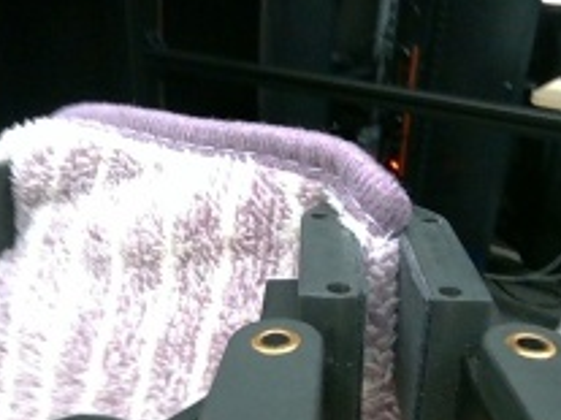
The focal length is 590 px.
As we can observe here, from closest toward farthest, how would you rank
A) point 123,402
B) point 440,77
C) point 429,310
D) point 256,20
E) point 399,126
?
1. point 429,310
2. point 123,402
3. point 256,20
4. point 440,77
5. point 399,126

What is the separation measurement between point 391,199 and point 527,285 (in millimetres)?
1927

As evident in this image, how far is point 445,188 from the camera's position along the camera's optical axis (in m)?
1.777

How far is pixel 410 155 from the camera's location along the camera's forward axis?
2.015 meters

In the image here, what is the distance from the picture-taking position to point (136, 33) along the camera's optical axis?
4.519 feet

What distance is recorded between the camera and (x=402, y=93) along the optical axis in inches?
40.65

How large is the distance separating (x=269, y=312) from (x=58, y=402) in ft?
0.208

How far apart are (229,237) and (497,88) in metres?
1.430

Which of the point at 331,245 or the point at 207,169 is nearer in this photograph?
the point at 331,245

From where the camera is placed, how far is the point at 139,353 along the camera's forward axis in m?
0.125

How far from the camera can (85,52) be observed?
134.2cm

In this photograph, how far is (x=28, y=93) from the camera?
50.30 inches

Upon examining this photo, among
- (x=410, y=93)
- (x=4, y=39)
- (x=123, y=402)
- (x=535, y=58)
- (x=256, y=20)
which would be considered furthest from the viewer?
(x=535, y=58)

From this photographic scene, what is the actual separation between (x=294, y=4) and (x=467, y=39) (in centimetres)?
44.5

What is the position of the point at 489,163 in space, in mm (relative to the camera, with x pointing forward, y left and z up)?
(1462, -530, 116)

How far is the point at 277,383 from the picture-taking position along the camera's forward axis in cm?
6.2

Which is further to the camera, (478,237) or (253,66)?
(478,237)

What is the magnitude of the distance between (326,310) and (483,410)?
24 millimetres

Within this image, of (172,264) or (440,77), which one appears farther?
(440,77)

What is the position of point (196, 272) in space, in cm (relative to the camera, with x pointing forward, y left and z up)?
(12.7, 1.8, -1.3)

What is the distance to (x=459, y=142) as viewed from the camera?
169.2 centimetres

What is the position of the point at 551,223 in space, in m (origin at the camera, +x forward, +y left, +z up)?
(1.813, -0.863, -0.043)
